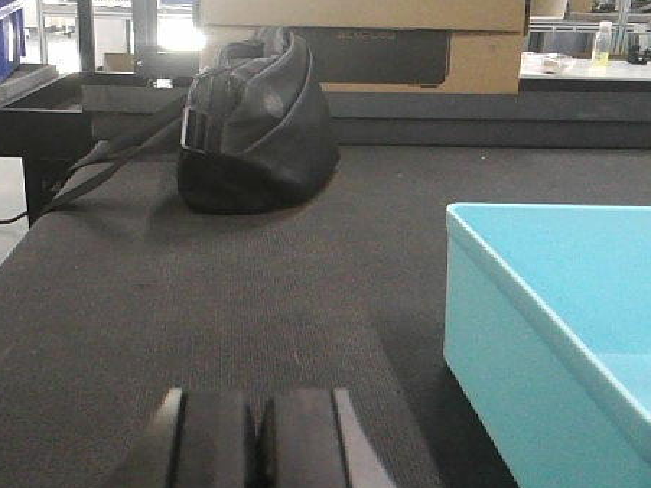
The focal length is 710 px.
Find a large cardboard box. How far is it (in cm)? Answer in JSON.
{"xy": [399, 10], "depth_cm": 118.1}
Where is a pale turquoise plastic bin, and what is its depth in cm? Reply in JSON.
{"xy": [585, 308], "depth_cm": 47.0}
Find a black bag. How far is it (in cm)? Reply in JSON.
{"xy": [257, 147], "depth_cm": 75.7}
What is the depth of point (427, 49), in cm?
122.5
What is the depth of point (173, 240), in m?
0.67
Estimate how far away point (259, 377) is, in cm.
43.8
